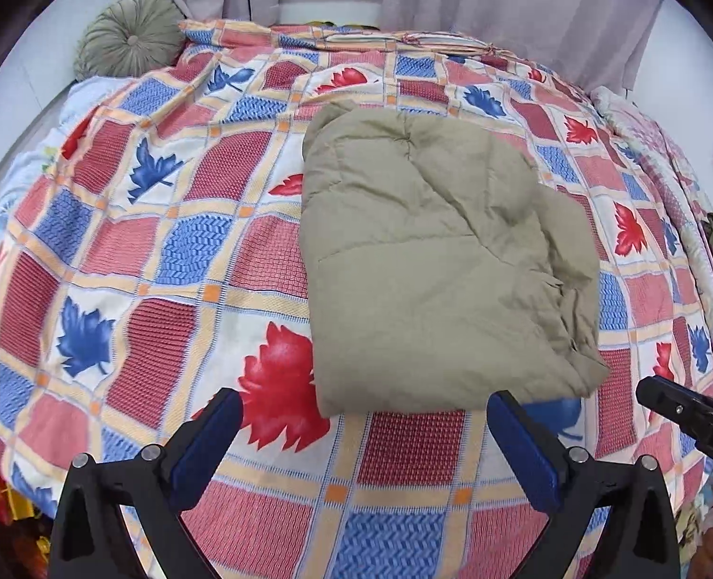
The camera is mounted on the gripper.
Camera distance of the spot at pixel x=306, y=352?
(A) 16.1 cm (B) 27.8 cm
B
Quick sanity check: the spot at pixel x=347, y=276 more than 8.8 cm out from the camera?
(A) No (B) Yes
B
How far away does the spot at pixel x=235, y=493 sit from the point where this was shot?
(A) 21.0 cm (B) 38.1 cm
A
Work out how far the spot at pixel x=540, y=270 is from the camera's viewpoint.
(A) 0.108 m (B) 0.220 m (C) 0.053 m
B
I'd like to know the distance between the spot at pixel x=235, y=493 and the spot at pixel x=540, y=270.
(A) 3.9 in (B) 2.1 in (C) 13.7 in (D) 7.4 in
C
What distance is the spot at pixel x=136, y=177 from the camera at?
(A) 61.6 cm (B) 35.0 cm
B
